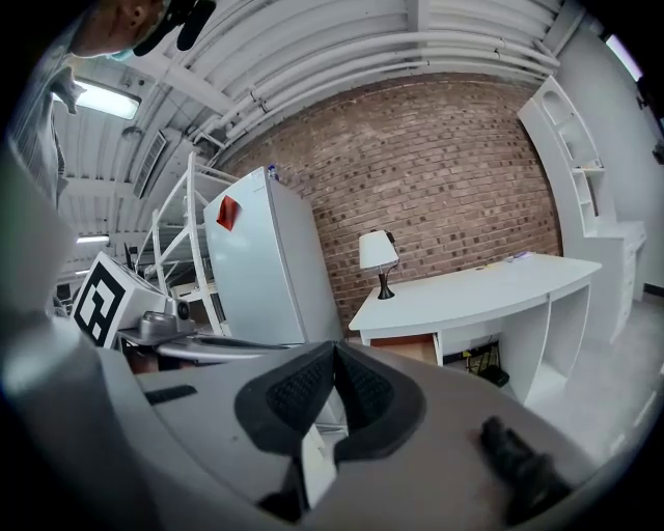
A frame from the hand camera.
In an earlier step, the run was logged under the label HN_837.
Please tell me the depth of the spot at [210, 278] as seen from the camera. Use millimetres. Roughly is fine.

1324 mm.

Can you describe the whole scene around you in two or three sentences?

I am in a room with a brick wall, a white ceiling and exposed white pipes. White furniture stands along the wall beside a tall pale fridge and a white metal frame. Part of a person's face shows at the upper left, and my gripper fills the bottom of the view.

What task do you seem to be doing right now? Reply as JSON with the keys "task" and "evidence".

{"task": "unclear", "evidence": "The gripper is in a room with furniture, but no particular action is plain to see."}

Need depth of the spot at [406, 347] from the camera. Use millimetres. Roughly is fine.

651 mm.

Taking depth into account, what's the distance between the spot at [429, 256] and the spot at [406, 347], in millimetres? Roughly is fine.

664 mm.

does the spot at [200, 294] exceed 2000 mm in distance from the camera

No.

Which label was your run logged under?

The run was logged under the label HN_837.

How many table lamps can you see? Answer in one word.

One

